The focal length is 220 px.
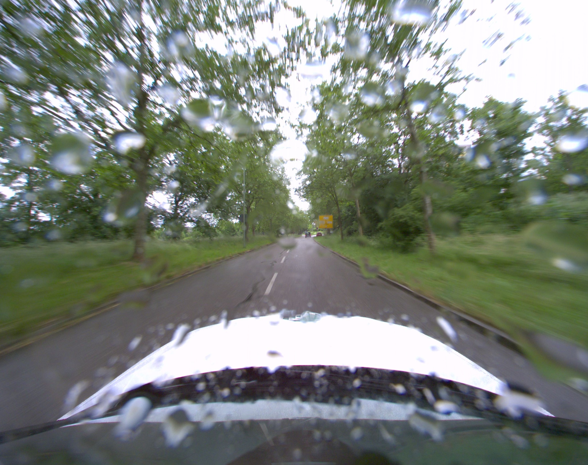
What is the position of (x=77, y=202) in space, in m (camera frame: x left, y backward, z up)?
(27.47, -27.37, 3.51)

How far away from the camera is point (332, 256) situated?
14.3 meters

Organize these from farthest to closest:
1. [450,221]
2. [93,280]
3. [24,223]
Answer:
[24,223] > [450,221] > [93,280]

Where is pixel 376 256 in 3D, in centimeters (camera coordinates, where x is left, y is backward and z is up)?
(-405, -1138, -129)

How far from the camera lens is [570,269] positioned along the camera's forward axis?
183 inches

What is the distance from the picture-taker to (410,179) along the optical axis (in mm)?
21421

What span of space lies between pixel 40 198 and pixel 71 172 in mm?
15807

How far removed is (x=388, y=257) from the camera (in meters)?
10.6

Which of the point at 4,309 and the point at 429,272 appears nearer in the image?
the point at 4,309

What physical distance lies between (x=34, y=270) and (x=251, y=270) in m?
6.60

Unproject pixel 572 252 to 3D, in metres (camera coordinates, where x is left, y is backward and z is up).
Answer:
(-6.26, -5.02, -0.47)

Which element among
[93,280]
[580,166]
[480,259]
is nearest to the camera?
[93,280]

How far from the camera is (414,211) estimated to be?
1215cm

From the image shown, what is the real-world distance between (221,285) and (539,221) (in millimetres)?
13239

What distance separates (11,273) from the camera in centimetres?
605

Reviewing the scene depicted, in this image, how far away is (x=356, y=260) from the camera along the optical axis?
1084cm

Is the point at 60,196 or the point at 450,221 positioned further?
the point at 60,196

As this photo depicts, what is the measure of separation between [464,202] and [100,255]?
56.6ft

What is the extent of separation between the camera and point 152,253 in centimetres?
1195

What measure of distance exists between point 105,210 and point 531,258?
37.6m

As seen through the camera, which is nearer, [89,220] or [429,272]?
[429,272]

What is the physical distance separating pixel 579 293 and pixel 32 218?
3793 centimetres

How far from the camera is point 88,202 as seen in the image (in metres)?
28.6
